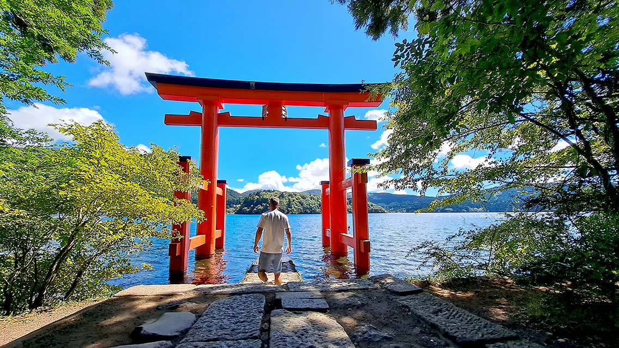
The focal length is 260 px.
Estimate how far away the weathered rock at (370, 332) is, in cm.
164.3
